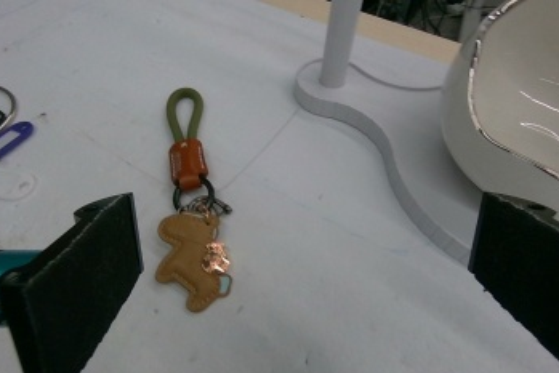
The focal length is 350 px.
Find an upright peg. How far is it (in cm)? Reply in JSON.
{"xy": [345, 56], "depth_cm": 25.5}
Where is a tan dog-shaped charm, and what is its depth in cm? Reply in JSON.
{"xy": [189, 240], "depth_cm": 19.9}
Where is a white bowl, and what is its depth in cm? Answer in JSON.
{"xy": [537, 95], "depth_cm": 21.6}
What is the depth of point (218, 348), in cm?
17.5
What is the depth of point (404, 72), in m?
0.30
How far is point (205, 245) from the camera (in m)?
0.20
